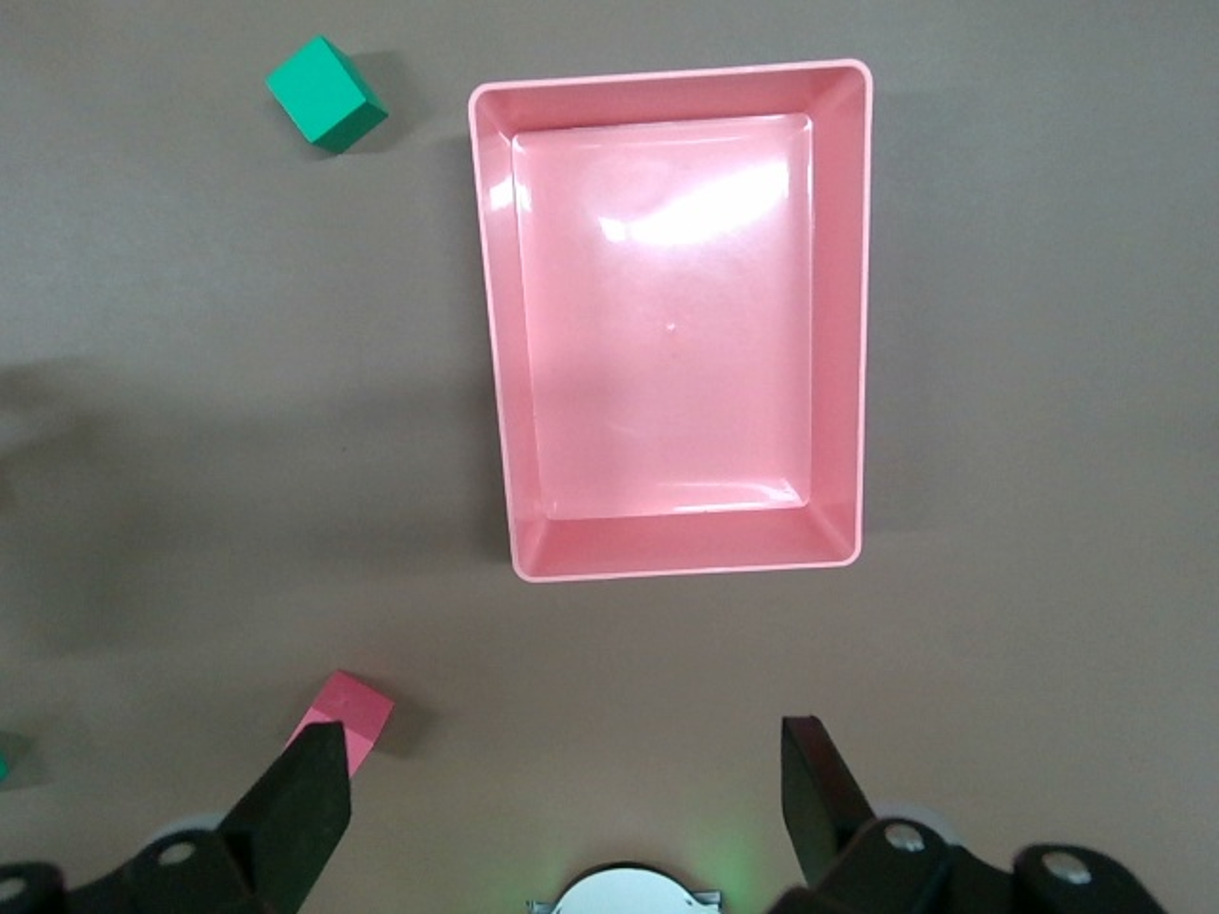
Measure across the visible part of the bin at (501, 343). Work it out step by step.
True size ≈ 32.3 cm
Opposite edges: (668, 74), (696, 572)
Size in the image = √((696 − 668)² + (572 − 74)²) = 499 px
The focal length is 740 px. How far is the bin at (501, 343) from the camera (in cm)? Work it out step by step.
Depth = focal length × true size / size in the image = 740 × 32.3 / 499 = 47.9 cm
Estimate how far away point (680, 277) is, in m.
0.555
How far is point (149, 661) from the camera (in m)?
0.648
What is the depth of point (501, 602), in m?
0.627
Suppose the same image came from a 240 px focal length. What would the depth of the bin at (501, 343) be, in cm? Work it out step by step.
Depth = focal length × true size / size in the image = 240 × 32.3 / 499 = 15.5 cm
